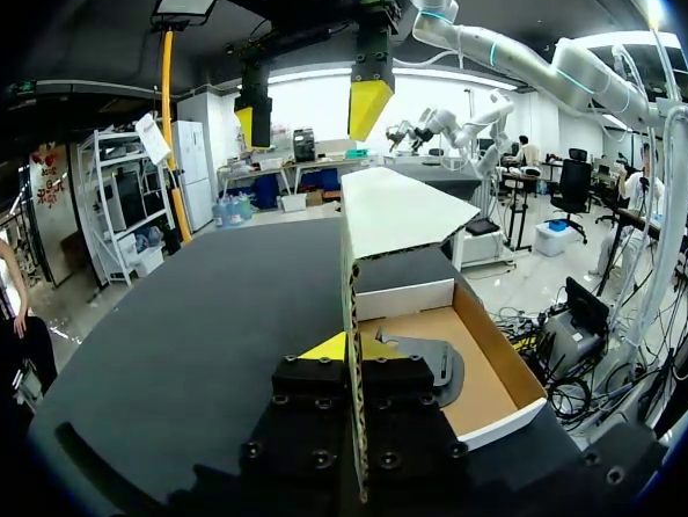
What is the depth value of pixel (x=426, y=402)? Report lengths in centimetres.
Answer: 6.9
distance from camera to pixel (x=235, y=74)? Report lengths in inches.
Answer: 133.9
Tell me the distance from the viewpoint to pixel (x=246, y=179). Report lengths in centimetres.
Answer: 430.1
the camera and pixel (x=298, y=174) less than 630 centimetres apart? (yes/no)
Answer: Yes.
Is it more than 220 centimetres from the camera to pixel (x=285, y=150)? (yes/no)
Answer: Yes.
